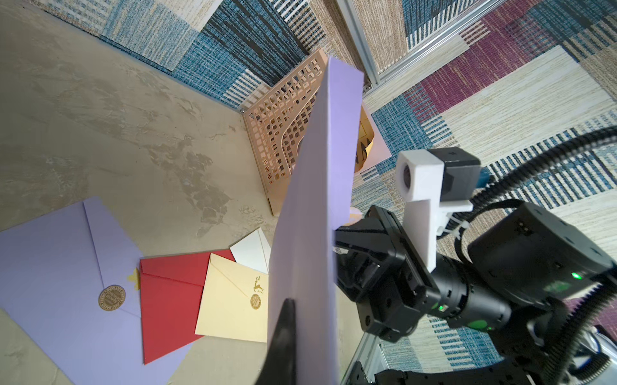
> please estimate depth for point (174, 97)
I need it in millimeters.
450 millimeters
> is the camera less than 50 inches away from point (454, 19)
yes
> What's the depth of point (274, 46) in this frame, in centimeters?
53.7 centimeters
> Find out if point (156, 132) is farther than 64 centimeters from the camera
no
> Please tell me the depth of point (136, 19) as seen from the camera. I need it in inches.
14.8 inches
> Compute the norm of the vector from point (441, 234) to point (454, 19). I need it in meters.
0.806 meters
